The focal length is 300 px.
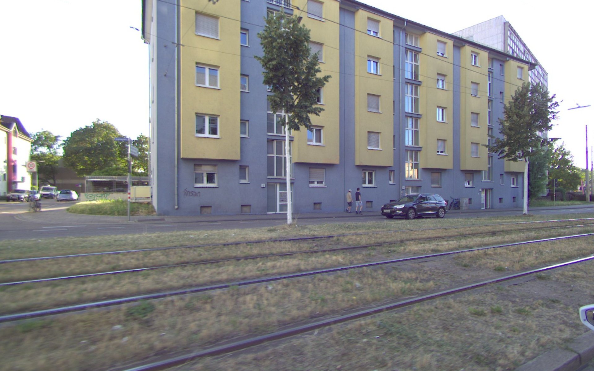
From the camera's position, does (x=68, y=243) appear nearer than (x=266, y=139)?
Yes

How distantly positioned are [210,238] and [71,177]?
3603 inches

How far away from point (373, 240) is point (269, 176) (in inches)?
511

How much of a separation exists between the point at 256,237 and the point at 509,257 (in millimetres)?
5542

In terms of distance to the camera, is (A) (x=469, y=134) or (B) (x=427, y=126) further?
(A) (x=469, y=134)

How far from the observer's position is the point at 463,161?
28.6 m

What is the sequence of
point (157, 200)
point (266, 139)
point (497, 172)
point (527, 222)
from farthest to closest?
point (497, 172)
point (266, 139)
point (157, 200)
point (527, 222)

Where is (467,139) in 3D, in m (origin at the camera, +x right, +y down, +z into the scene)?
(15.88, -4.37, 28.80)

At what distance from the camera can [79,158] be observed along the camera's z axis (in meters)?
46.7

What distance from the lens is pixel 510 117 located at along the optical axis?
58.0 ft

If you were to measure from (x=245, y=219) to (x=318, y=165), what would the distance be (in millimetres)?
8547

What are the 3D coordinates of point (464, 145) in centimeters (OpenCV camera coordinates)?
(1554, -384, 2862)

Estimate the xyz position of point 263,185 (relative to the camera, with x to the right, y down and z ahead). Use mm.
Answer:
(-2319, -143, 19824)

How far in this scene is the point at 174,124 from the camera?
56.3ft

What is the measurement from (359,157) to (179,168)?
12610 mm

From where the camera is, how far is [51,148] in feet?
239

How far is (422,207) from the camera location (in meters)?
18.3

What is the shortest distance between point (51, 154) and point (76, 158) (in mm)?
35214

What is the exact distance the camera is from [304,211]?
66.4ft

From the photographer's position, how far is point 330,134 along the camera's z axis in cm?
2156

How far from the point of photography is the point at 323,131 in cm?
2131

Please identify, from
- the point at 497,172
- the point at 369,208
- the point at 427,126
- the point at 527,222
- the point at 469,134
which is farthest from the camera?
the point at 497,172
